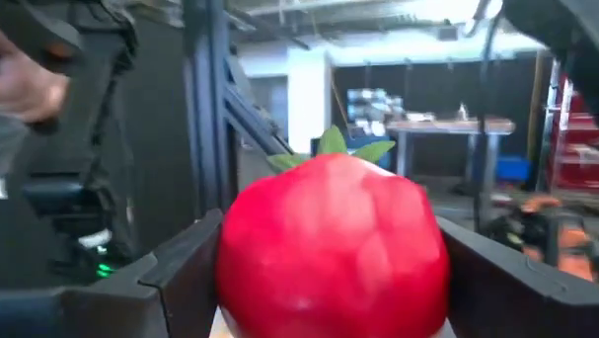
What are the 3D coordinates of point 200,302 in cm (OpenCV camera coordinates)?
(-2.7, 3.6, 8.6)

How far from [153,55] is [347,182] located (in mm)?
2238

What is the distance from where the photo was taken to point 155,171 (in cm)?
210.6

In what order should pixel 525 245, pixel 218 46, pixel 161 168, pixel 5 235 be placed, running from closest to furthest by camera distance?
pixel 218 46, pixel 5 235, pixel 525 245, pixel 161 168

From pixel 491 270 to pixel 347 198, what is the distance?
3.9 centimetres

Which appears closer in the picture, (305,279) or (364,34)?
(305,279)

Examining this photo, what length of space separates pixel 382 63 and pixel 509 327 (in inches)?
162.85

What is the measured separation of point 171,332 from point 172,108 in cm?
225.0

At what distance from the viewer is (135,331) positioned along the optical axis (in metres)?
0.057

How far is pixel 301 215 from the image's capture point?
0.082 meters

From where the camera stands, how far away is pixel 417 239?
0.084 metres

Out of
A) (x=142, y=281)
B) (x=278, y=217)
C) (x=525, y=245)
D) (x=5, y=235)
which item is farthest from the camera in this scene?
(x=525, y=245)

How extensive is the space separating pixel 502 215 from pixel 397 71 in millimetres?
2579

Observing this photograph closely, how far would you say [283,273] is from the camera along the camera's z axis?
7.9 centimetres

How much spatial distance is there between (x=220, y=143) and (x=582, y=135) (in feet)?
11.587

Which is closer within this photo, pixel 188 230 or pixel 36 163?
pixel 188 230

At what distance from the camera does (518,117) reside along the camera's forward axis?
3.320 metres

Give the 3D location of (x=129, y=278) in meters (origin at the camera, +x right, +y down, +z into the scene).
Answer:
(-0.033, 0.021, 0.062)

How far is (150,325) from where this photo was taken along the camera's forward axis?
6.2 centimetres

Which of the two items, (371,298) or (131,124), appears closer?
(371,298)

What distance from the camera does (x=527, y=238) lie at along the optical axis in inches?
56.80

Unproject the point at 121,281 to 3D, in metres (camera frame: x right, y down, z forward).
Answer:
(-0.034, 0.022, 0.061)

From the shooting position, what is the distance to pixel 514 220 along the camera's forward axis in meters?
1.535
